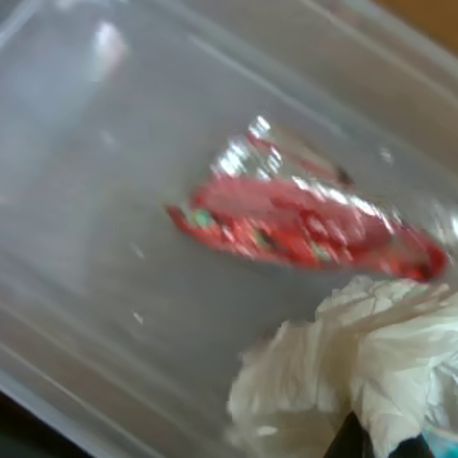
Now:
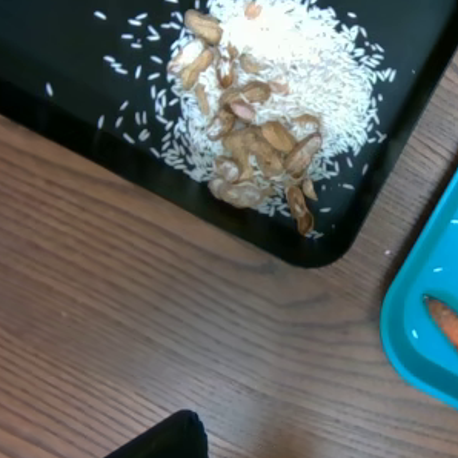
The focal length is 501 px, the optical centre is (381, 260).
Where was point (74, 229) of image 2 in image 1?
out of view
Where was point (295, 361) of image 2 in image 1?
out of view
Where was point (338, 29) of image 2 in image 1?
out of view
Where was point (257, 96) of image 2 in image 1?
out of view
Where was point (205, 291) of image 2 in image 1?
out of view
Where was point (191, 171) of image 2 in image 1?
out of view
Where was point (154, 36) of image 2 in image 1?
out of view
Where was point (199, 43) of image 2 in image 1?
out of view
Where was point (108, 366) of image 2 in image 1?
out of view
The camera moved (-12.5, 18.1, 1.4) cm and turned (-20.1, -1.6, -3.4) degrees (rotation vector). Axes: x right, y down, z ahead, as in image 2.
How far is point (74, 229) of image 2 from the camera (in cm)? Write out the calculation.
Match in image 1: out of view, so can't triangulate
Estimated depth ≈ 29.4 cm
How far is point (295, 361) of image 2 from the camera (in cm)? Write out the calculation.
Match in image 1: out of view, so can't triangulate
Estimated depth ≈ 31.5 cm
